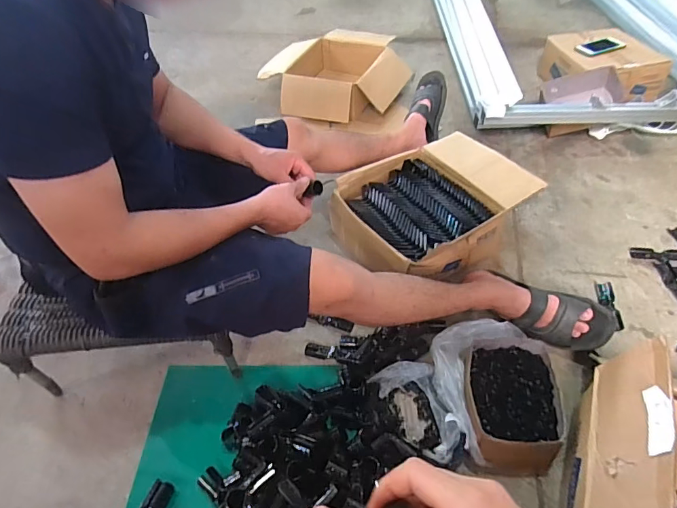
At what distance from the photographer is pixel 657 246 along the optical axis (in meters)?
1.109

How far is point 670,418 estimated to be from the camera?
1.882ft

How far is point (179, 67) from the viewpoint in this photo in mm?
1865

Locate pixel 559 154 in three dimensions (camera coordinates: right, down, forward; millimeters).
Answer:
(660, -298, 1365)

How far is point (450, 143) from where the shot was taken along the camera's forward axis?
120.2 centimetres

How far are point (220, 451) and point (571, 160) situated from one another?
1.222 m

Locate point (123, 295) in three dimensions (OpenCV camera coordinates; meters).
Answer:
(-0.337, 0.064, 0.689)

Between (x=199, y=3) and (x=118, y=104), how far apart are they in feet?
5.764

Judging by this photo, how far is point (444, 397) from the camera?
0.808m

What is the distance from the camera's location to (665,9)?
1710 mm

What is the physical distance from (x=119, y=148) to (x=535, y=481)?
0.832 metres

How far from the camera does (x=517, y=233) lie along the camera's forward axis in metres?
1.144

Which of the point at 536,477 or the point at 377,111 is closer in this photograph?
the point at 536,477

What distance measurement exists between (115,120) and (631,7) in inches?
85.74

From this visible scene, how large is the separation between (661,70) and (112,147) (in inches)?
62.70

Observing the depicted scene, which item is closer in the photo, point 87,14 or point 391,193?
point 87,14

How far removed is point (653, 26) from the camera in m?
1.767

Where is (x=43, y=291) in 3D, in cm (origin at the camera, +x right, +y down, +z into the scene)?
(-53.3, 6.7, 79.2)

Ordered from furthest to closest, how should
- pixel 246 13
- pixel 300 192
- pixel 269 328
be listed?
pixel 246 13 > pixel 300 192 > pixel 269 328

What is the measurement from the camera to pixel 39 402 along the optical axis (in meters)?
0.887

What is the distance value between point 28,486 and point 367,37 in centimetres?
165.0

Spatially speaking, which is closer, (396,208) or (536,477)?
(536,477)

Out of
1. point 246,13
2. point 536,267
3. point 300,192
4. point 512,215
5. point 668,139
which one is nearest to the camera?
point 300,192
